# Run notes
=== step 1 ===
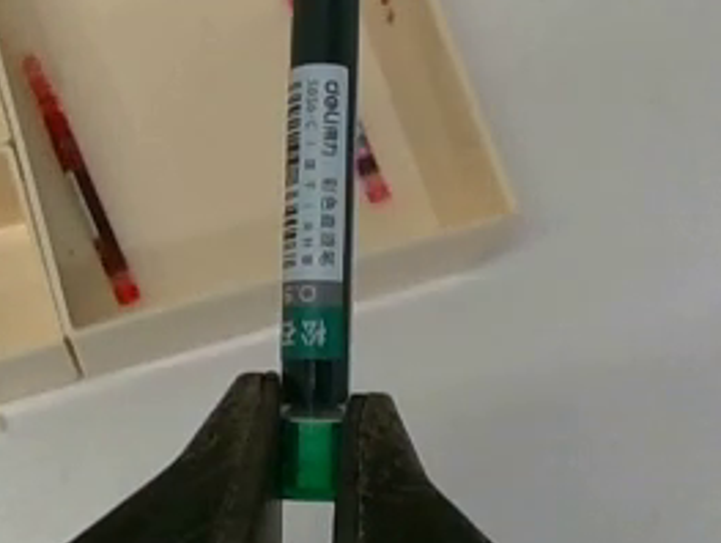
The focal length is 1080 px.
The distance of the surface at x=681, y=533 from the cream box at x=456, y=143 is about 18.6 centimetres.
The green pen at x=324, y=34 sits 14.6 centimetres from the camera.
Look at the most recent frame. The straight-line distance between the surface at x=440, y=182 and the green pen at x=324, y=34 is 30.9 centimetres.
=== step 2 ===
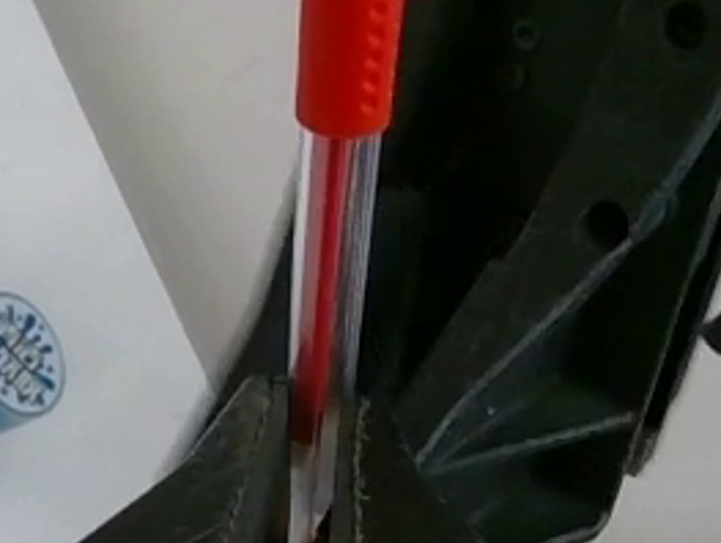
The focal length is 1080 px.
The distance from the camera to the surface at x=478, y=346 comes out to 16.1 centimetres.
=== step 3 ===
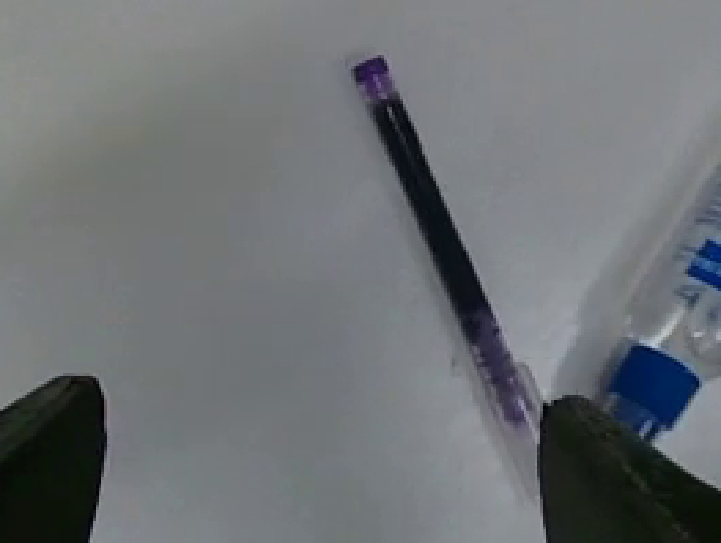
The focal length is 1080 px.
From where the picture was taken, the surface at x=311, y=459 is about 29.6 centimetres away.
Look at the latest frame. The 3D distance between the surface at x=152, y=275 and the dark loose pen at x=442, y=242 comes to 8.1 centimetres.
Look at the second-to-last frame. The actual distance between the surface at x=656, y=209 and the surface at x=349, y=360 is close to 5.7 centimetres.
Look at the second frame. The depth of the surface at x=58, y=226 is 69.2 centimetres.
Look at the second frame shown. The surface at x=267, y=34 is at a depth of 77.3 centimetres.
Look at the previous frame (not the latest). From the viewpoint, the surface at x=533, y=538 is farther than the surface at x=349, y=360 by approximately 5.2 centimetres.
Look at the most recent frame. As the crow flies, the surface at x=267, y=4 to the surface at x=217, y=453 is 12.1 centimetres.
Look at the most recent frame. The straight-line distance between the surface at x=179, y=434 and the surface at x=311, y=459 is 3.7 centimetres.
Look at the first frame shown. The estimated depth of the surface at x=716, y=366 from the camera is 46.9 centimetres.
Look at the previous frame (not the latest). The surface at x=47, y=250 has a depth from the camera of 67.2 centimetres.
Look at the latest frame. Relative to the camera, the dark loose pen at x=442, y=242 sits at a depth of 30.4 centimetres.
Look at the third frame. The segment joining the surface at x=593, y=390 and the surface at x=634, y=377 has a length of 2.0 centimetres.
